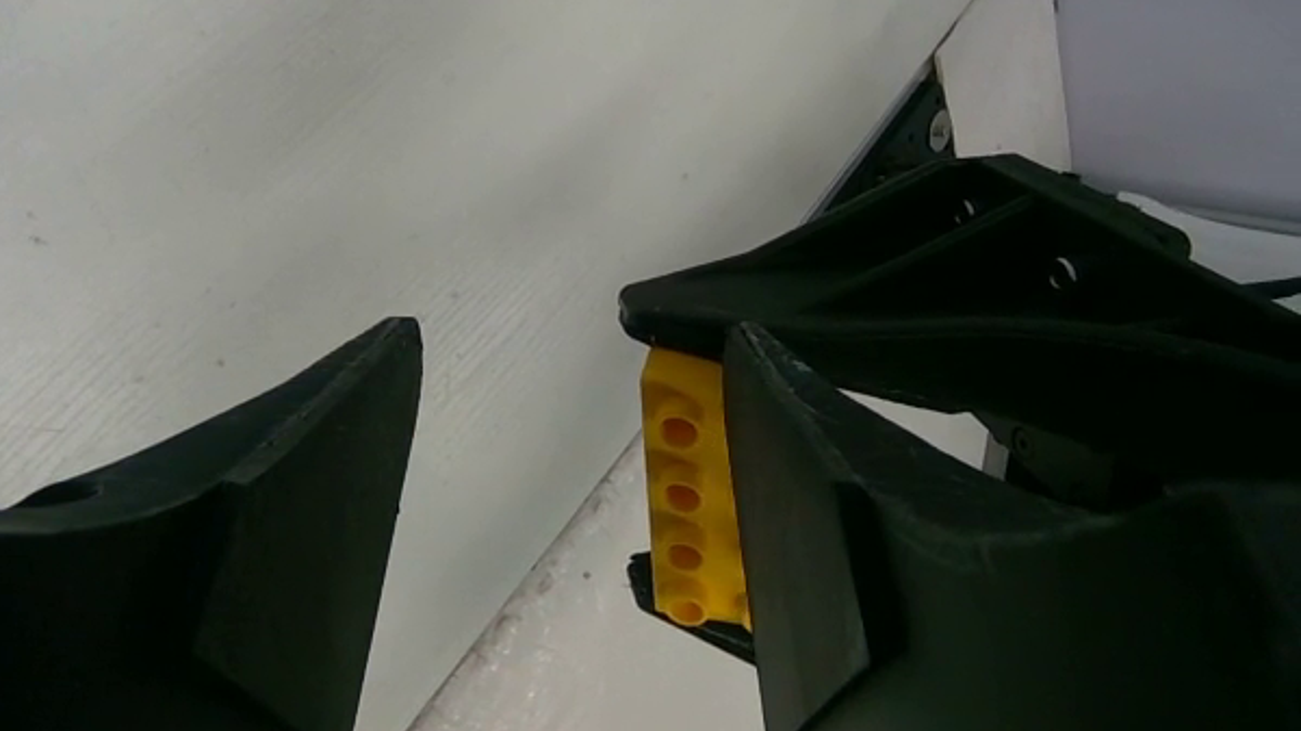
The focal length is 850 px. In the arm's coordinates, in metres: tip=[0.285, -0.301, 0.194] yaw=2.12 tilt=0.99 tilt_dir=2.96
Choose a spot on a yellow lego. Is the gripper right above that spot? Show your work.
Yellow lego: at (697, 554)
Spot straight below the gripper: (201, 215)
Error right in the picture ≈ 0.026 m
Error up in the picture ≈ -0.049 m
Picture right, in the arm's axes = (cos(yaw), sin(yaw)) = (cos(2.12), sin(2.12)) = (-0.522, 0.853)
Picture up, in the arm's axes = (-sin(yaw), cos(yaw)) = (-0.853, -0.522)
Move = error right × picture right + error up × picture up = 0.026 × (-0.522, 0.853) + (-0.049) × (-0.853, -0.522) = (0.028, 0.048) m
Target = tip + move = (0.285, -0.301) + (0.028, 0.048) = (0.313, -0.253) m
Distance to move = √(0.028² + 0.048²) = 0.056 m
Lined up (within 0.02 m)? 0.056 ≥ 0.02, so no
